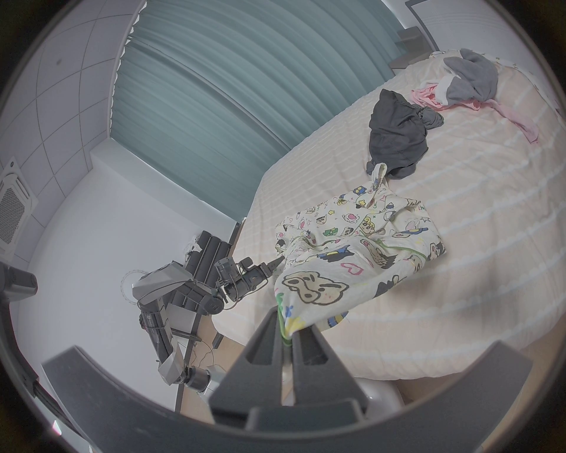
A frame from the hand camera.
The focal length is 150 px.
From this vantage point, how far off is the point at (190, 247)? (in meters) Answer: 2.13
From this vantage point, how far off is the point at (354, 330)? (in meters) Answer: 0.27
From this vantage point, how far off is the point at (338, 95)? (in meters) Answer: 1.08
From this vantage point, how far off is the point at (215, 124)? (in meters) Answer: 1.43
